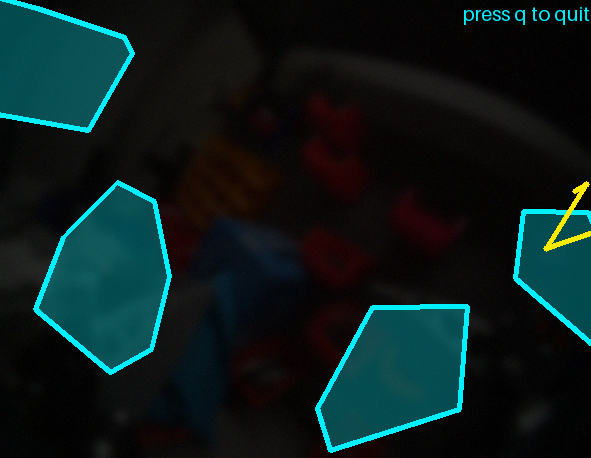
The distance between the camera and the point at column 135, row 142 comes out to 1837 millimetres.
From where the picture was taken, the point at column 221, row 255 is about 397 millimetres away.
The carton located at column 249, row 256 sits 362 millimetres from the camera.
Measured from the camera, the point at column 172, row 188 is 767 millimetres away.
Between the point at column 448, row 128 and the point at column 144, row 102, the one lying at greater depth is the point at column 144, row 102.
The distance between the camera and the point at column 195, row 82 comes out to 1472 millimetres.
